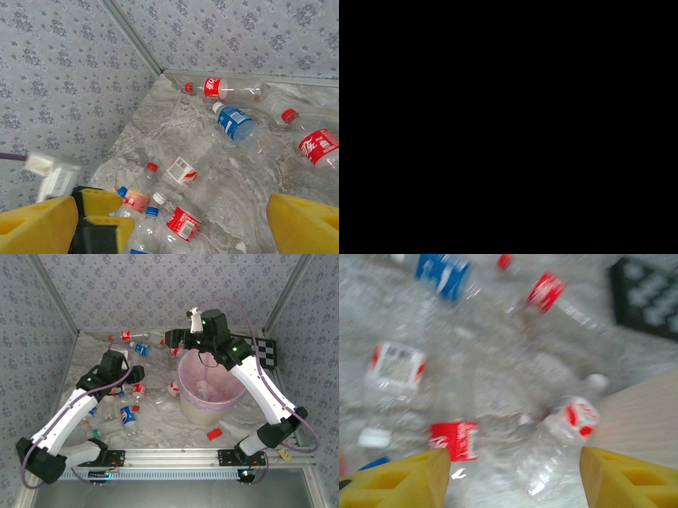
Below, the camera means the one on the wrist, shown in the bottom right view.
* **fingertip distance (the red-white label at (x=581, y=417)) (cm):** 23.1
